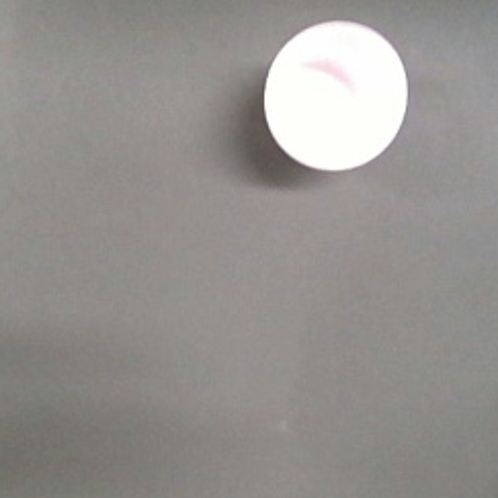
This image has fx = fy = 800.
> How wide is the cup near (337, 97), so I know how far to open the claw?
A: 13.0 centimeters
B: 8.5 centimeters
B: 8.5 centimeters
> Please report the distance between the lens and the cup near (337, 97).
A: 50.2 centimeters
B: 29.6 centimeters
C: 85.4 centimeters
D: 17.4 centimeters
A: 50.2 centimeters
